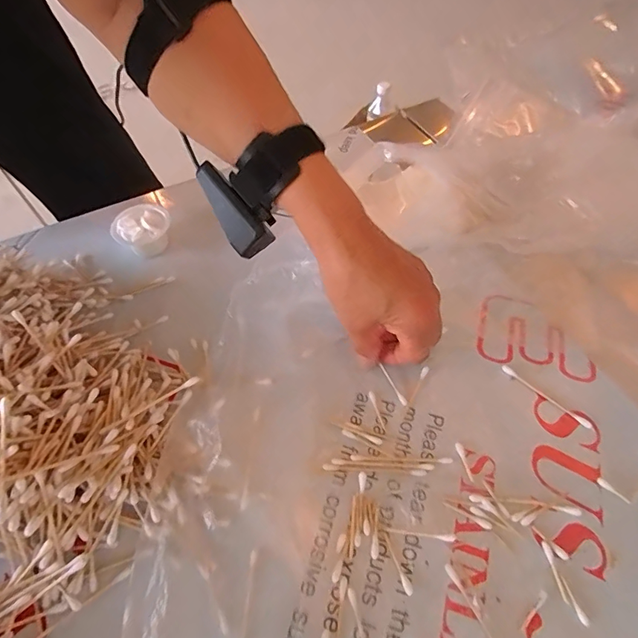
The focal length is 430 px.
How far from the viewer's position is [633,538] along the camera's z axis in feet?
0.900

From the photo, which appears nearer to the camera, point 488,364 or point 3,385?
point 3,385

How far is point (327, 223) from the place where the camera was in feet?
0.926

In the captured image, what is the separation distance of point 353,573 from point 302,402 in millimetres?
119

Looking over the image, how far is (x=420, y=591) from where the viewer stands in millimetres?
263

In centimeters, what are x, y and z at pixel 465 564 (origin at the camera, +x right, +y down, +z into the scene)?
(9.3, 15.5, 27.0)

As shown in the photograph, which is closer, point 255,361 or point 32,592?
point 32,592

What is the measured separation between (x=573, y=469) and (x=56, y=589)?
0.348m

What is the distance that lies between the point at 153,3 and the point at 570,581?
1.391ft

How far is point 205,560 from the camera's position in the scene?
10.69 inches

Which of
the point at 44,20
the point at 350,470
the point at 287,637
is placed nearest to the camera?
the point at 287,637

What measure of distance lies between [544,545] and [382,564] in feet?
0.340

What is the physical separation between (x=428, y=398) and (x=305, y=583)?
0.155 metres

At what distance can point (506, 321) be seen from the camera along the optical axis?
0.371 meters

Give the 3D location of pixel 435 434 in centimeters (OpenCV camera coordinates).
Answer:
(8.7, 8.6, 31.8)

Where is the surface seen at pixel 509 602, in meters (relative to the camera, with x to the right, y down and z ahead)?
(0.115, 0.172, 0.259)

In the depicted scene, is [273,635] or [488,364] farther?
[488,364]

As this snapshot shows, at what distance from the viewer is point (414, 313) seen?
0.922ft

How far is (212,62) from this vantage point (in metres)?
0.263

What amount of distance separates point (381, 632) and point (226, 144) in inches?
12.65

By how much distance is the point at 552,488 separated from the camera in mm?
294

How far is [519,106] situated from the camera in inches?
20.67

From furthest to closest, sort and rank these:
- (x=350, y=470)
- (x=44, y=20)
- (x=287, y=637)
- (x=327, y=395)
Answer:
(x=44, y=20), (x=327, y=395), (x=350, y=470), (x=287, y=637)
